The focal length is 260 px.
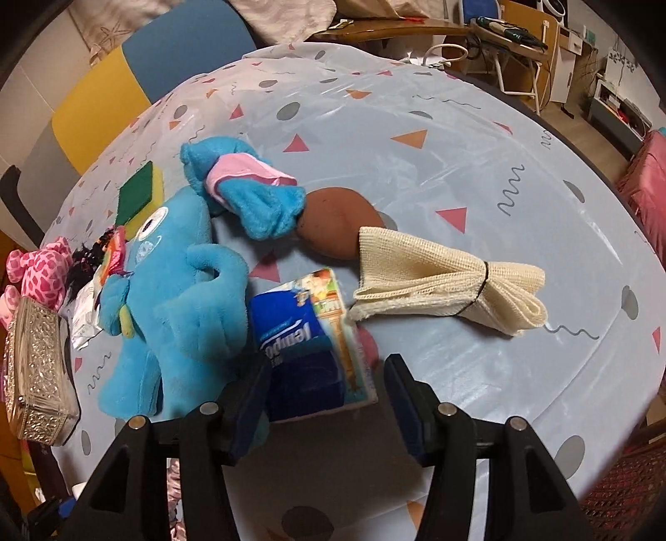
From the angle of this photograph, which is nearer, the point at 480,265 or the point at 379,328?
the point at 480,265

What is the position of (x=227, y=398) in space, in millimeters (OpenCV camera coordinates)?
(-36, 38, 81)

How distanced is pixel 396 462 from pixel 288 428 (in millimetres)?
65

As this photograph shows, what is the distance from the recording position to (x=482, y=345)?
0.127 metres

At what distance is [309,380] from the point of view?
11.3 centimetres

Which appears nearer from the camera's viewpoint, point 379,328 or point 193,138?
point 379,328

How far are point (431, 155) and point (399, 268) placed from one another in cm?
14.0

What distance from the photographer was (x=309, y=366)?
0.115 m

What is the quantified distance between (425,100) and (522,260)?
0.228 metres

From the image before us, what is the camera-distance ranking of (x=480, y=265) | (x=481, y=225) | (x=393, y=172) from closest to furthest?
(x=480, y=265), (x=481, y=225), (x=393, y=172)

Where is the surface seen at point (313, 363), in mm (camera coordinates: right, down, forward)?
(-6, 34, 116)

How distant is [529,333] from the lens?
12.0cm

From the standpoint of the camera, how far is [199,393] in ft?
0.335

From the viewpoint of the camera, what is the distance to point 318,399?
0.111 metres

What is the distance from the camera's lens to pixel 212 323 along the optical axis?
0.351ft

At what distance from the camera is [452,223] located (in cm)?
16.3

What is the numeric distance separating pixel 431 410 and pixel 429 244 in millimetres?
76
